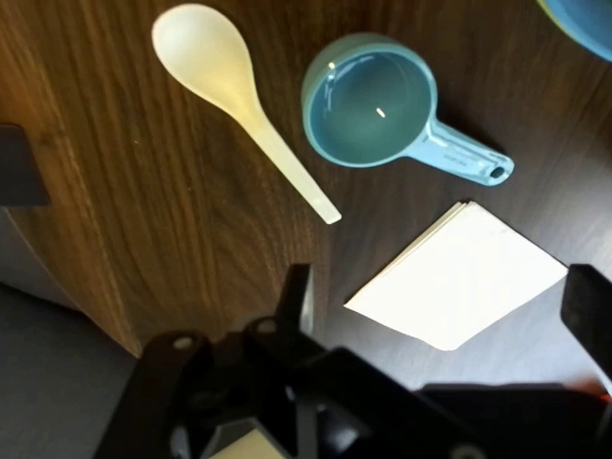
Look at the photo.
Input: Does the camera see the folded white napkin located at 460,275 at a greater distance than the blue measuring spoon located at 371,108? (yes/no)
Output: Yes.
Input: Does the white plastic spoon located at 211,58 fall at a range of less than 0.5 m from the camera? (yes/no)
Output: Yes.
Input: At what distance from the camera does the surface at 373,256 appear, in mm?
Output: Looks like 321 mm.
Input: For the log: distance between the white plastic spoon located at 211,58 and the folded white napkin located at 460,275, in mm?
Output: Roughly 228 mm in a straight line.
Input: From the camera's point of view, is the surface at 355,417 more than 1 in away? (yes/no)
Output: Yes.
